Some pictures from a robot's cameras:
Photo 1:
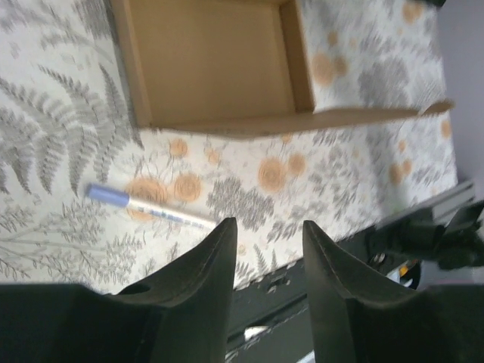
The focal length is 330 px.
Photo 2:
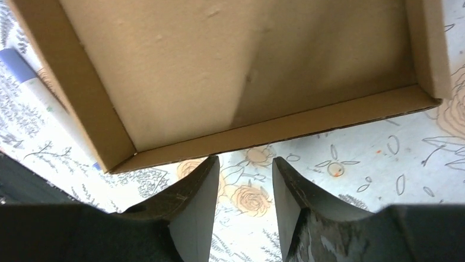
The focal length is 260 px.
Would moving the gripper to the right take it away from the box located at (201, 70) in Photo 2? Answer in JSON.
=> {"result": true}
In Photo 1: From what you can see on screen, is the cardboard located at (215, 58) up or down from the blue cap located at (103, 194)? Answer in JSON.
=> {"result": "up"}
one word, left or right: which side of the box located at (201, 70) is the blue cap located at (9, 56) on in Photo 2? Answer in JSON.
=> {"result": "left"}
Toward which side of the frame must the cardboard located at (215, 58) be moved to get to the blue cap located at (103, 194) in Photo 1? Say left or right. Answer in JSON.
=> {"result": "left"}
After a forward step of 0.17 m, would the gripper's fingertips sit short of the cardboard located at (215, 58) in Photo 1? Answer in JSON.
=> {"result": true}
